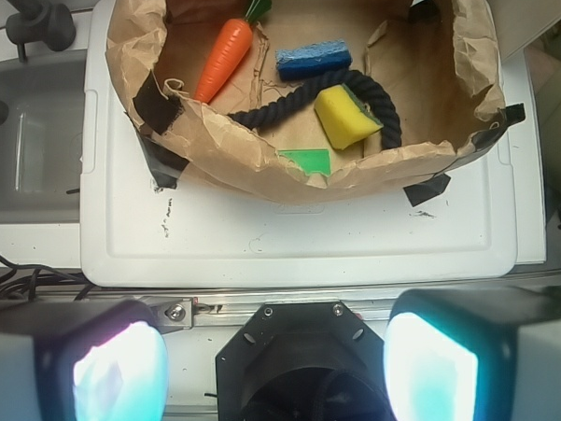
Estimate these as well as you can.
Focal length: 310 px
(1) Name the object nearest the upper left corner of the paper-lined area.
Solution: It is an orange toy carrot with a green top.
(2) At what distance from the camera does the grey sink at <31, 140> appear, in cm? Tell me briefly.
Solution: Somewhere near 32.8 centimetres.
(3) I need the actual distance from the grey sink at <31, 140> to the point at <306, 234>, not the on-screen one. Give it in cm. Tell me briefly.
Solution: Roughly 33.5 centimetres.
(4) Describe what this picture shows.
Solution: A robot's gripper hovers over a white surface beside an open, taped brown paper container holding a carrot, sponges, a dark rope and a small green item.
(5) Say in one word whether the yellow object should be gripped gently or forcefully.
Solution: Gently
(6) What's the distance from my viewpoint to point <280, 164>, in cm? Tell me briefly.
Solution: Close to 16.7 centimetres.
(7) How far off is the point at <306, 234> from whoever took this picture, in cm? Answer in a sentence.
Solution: It's about 28.8 centimetres away.
